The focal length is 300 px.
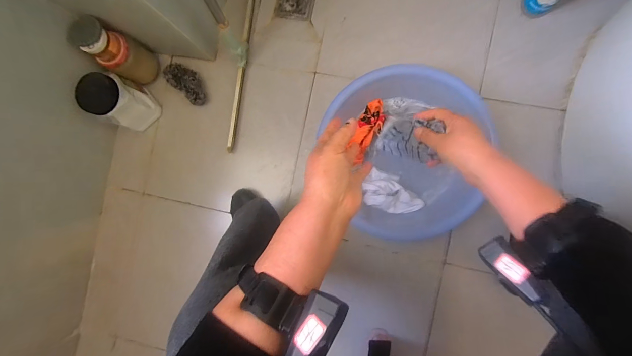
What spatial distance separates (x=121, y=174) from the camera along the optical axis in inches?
33.17

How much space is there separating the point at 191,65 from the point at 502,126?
2.623 feet

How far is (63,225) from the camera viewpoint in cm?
83.8

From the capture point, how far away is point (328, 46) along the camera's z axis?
2.558 ft

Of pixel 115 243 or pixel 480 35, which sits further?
pixel 115 243

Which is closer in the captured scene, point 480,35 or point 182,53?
point 480,35

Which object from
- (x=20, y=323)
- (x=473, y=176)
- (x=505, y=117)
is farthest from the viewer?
(x=20, y=323)

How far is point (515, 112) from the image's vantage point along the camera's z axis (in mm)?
697

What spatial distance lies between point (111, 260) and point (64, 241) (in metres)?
0.16

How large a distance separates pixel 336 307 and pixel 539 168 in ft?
2.25

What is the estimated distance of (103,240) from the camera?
0.83m

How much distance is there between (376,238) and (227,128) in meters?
0.48

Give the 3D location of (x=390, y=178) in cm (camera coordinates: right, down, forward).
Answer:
(17.7, 0.1, 72.5)

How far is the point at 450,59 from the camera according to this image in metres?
0.74

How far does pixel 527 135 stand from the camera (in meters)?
0.70

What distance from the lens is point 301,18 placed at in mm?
797

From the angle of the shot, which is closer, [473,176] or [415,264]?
[473,176]

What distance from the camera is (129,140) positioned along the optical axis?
33.38 inches

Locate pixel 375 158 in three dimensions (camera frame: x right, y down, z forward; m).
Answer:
(0.145, -0.048, 0.740)

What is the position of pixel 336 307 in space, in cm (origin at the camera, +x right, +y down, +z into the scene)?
(1.8, 11.2, 26.2)

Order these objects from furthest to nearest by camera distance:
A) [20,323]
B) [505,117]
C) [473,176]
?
1. [20,323]
2. [505,117]
3. [473,176]

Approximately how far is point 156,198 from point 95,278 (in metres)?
0.28

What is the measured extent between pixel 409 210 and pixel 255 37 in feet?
1.96
